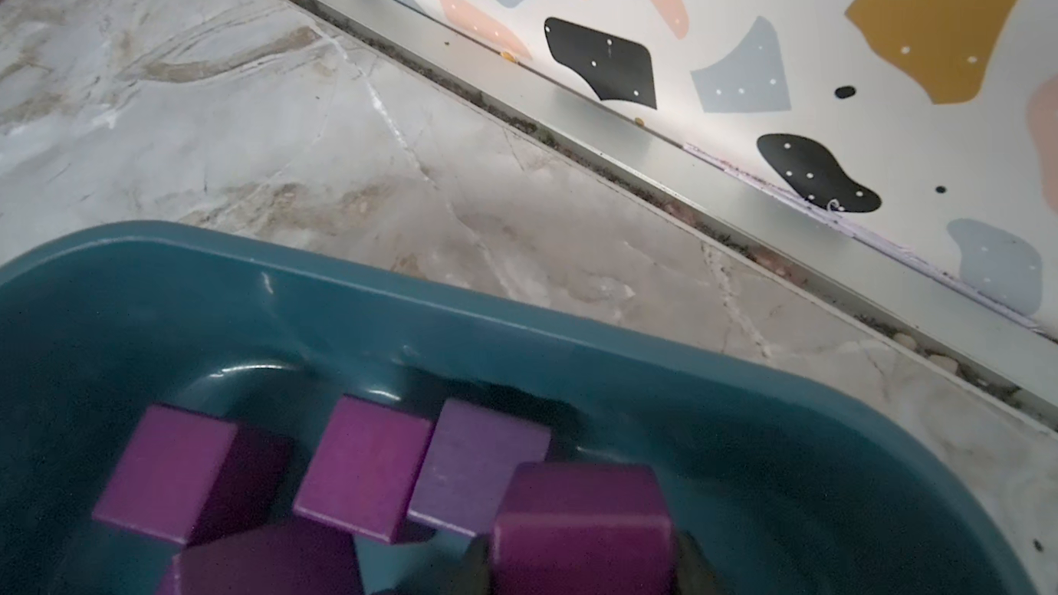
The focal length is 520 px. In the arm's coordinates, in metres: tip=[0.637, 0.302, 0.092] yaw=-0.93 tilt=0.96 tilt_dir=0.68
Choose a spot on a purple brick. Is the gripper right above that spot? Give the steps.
Purple brick: at (575, 511)
Going straight down, the gripper lands at: (586, 561)
Offset right in the picture ≈ -0.002 m
Offset up in the picture ≈ 0.006 m
Picture right, in the arm's axes = (cos(yaw), sin(yaw)) = (cos(-0.93), sin(-0.93)) = (0.598, -0.802)
Picture up, in the arm's axes = (-sin(yaw), cos(yaw)) = (0.802, 0.598)
Move = offset right * picture right + offset up * picture up = -0.002 * (0.598, -0.802) + 0.006 * (0.802, 0.598) = (0.004, 0.005) m
Target = tip + move = (0.637, 0.302) + (0.004, 0.005) = (0.641, 0.307) m
Length of the move = sqrt(0.004^2 + 0.005^2) = 0.006 m
Lined up (within 0.02 m)? 0.006 < 0.02, so yes
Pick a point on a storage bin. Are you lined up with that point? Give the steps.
Storage bin: at (813, 473)
Going straight down, the gripper lands at: (586, 561)
Offset right in the picture ≈ 0.052 m
Offset up in the picture ≈ 0.018 m
Picture right, in the arm's axes = (cos(yaw), sin(yaw)) = (cos(-0.93), sin(-0.93)) = (0.598, -0.802)
Picture up, in the arm's axes = (-sin(yaw), cos(yaw)) = (0.802, 0.598)
Move = offset right * picture right + offset up * picture up = 0.052 * (0.598, -0.802) + 0.018 * (0.802, 0.598) = (0.046, -0.031) m
Target = tip + move = (0.637, 0.302) + (0.046, -0.031) = (0.683, 0.271) m
Length of the move = sqrt(0.046^2 + (-0.031)^2) = 0.055 m
Lined up (within 0.02 m)? 0.055 >= 0.02, so no
